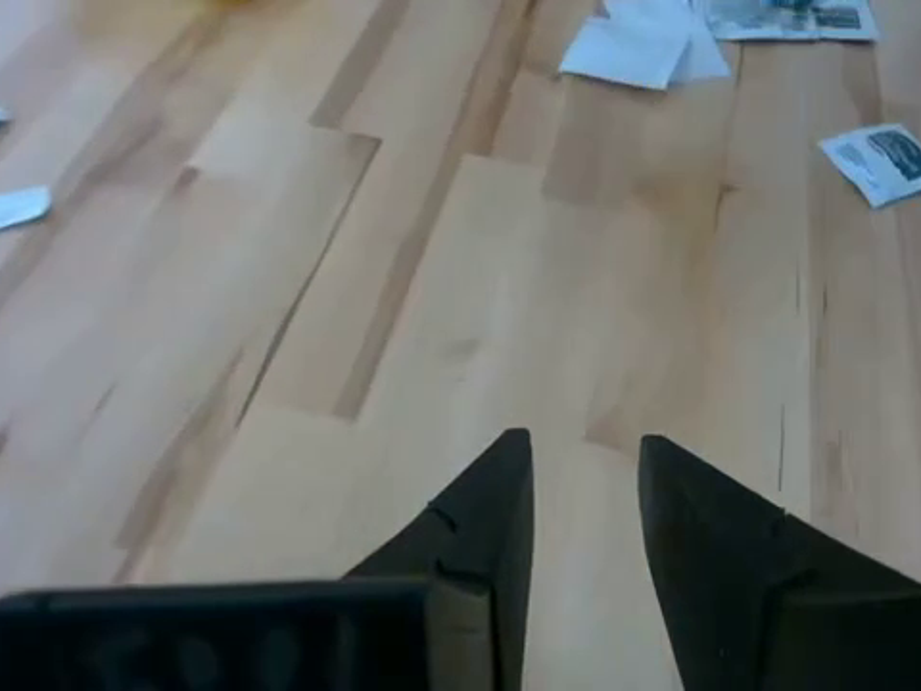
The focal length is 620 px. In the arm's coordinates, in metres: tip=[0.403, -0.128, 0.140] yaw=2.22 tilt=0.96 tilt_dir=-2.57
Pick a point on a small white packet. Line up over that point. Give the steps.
Small white packet: at (883, 160)
Going straight down, the gripper lands at: (526, 612)
Error right in the image ≈ 0.183 m
Error up in the image ≈ 0.223 m
Image right, in the arm's axes = (cos(yaw), sin(yaw)) = (cos(2.22), sin(2.22)) = (-0.605, 0.797)
Image up, in the arm's axes = (-sin(yaw), cos(yaw)) = (-0.797, -0.605)
Move = error right × image right + error up × image up = 0.183 × (-0.605, 0.797) + 0.223 × (-0.797, -0.605) = (-0.288, 0.011) m
Target = tip + move = (0.403, -0.128) + (-0.288, 0.011) = (0.115, -0.117) m
Length of the move = √((-0.288)² + 0.011²) = 0.288 m
Lined up already (within 0.02 m)? 0.288 ≥ 0.02, so no
